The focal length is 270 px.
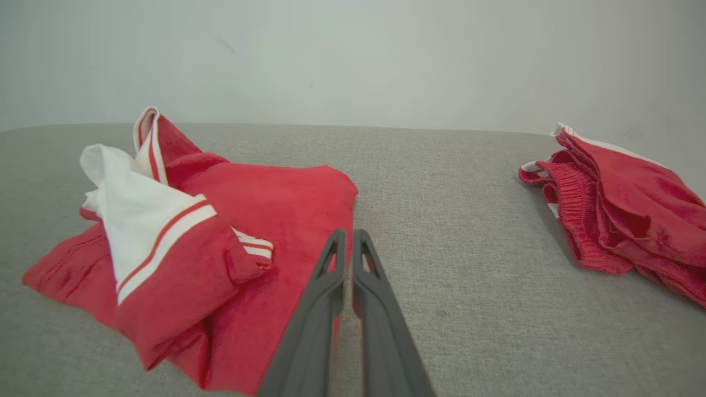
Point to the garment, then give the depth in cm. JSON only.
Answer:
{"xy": [265, 204], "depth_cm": 18.8}

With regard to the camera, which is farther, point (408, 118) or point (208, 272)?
point (408, 118)

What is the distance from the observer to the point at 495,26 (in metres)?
0.478

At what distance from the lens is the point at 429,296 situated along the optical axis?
0.189 m

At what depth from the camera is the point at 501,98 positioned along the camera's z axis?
0.558 m

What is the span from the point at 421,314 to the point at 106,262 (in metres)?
0.217

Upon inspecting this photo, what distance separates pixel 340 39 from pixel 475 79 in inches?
10.85

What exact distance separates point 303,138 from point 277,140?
3.4cm

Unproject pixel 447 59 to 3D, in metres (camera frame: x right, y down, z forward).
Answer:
(0.183, -0.265, 0.519)

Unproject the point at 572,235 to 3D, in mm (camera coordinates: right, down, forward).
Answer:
(180, 30, 219)

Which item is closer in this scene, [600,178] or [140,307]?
[140,307]

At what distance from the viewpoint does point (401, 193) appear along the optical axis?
26.7 cm

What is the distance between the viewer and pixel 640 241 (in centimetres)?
17.5

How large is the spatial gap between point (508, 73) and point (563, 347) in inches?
20.59

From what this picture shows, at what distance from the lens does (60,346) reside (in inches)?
6.86

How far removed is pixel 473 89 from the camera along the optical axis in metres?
0.550

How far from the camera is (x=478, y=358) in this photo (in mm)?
163

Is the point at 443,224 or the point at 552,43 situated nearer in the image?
the point at 443,224
